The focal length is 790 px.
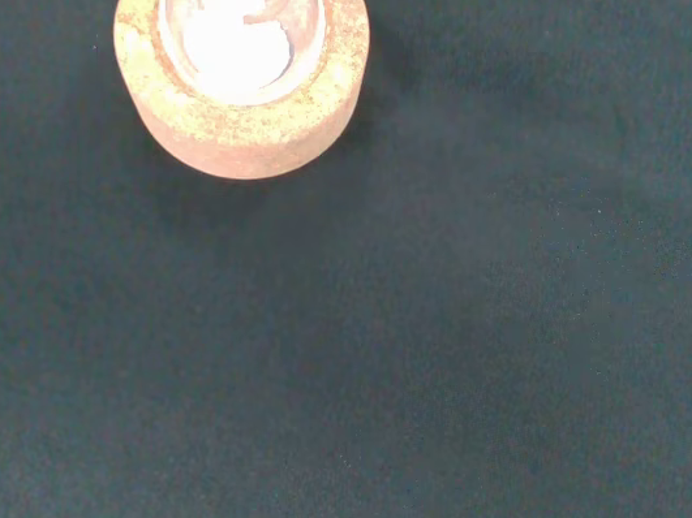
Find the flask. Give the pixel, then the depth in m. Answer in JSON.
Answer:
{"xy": [241, 24], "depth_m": 0.226}

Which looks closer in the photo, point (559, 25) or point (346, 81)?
point (346, 81)

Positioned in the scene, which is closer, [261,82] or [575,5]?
[261,82]

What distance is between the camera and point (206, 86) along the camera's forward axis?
0.233 meters

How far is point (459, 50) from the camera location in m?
0.279

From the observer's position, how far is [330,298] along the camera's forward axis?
25.5 cm

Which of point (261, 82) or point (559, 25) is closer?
point (261, 82)

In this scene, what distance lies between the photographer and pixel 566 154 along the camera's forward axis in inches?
10.79

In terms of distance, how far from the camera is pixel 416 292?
0.846ft

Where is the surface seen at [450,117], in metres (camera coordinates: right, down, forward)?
(0.036, -0.049, 0.273)

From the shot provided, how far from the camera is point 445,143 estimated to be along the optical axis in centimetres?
27.1

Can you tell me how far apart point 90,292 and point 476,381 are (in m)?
0.124

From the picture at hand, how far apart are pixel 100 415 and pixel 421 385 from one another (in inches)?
3.87

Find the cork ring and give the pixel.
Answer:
(243, 124)

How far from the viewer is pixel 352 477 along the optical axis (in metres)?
0.243

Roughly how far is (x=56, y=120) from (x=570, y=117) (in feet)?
0.568

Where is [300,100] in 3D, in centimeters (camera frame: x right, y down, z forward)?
(-1.4, -4.7, 23.6)

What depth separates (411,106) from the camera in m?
0.273

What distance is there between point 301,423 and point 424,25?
14.4 cm
